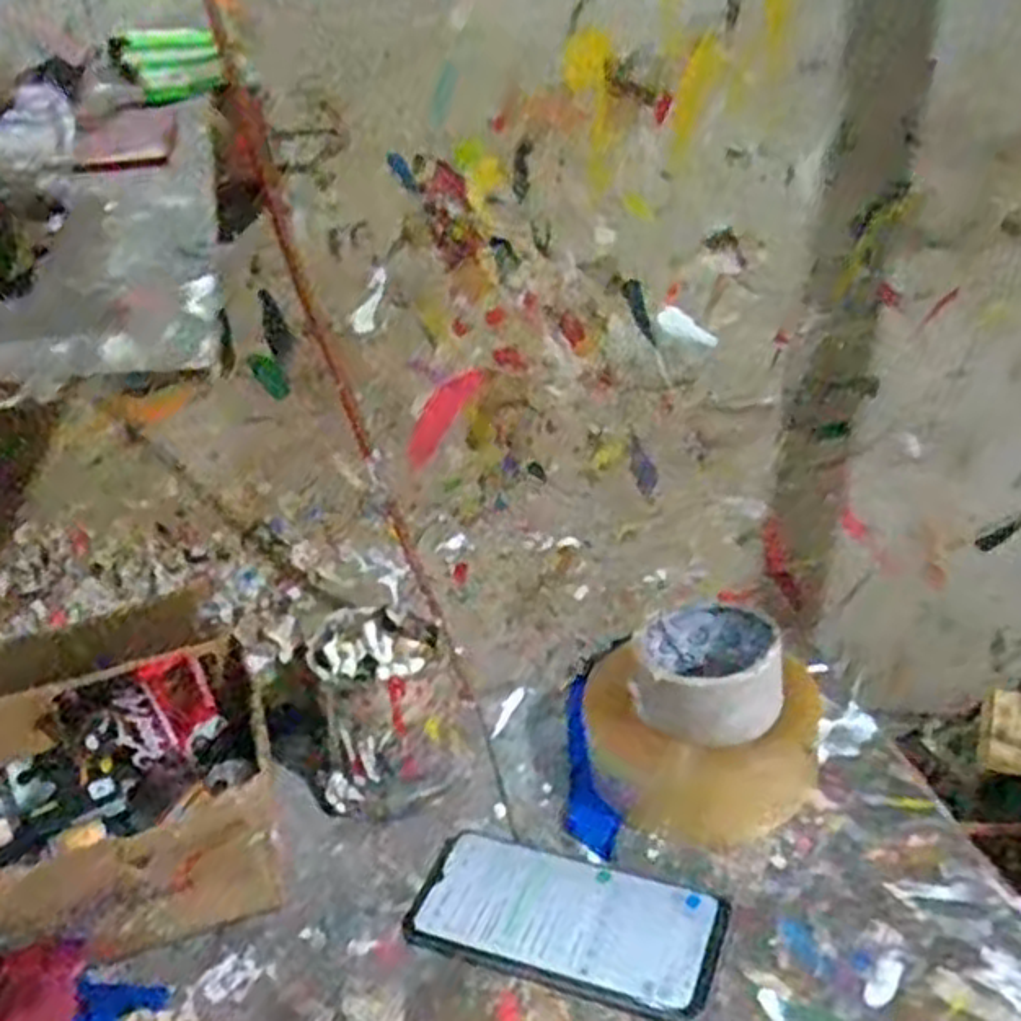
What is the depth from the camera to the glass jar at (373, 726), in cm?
63.9
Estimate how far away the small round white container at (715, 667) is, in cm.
59.5
